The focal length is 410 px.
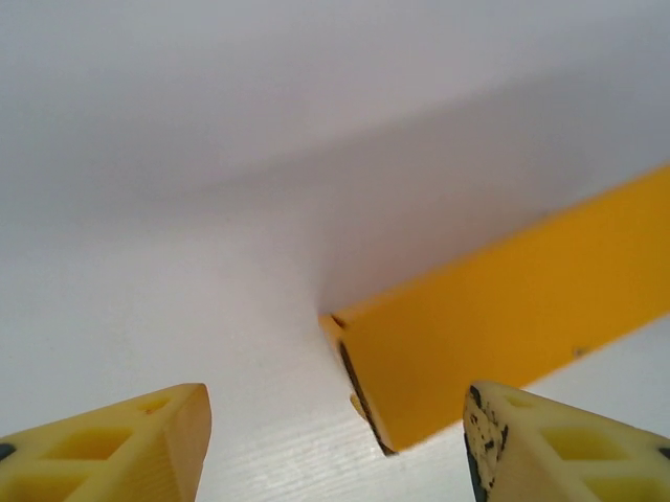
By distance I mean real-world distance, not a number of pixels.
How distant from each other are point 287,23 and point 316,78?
0.113ft

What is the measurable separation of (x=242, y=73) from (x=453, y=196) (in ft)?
0.449

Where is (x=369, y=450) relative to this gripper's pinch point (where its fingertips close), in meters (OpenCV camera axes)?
(0.019, 0.078, 0.137)

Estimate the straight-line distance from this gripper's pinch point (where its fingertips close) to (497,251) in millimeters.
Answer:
78

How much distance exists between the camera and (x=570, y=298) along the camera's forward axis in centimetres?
14.2

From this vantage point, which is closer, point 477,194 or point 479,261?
point 479,261

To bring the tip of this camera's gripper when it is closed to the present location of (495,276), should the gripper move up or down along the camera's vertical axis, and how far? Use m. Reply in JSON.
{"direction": "up", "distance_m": 0.026}

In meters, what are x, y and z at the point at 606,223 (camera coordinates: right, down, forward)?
(0.097, -0.010, 0.144)

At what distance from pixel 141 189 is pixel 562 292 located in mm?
201

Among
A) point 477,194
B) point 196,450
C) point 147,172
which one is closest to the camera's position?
point 196,450

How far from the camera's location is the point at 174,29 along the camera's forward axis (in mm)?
219

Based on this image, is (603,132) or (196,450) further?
(603,132)

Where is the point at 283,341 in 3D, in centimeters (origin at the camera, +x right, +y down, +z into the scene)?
(-2.6, 4.9, 22.5)

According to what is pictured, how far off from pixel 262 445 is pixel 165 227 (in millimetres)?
129

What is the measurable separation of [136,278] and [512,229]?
0.213 meters

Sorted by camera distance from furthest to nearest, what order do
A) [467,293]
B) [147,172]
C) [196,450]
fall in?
[147,172], [467,293], [196,450]

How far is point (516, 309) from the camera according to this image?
0.138 m

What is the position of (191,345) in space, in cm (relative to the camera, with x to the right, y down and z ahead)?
(-7.5, 5.1, 21.9)

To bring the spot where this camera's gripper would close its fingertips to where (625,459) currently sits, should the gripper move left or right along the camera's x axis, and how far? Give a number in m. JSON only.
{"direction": "right", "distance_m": 0.042}

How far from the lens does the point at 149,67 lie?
217mm

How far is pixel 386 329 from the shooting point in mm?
130

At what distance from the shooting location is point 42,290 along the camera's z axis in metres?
0.210

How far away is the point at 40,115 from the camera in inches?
8.28

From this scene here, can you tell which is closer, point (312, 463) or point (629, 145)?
point (312, 463)

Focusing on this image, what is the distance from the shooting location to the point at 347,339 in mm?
127

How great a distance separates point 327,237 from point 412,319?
0.105 meters

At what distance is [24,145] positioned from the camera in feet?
0.686
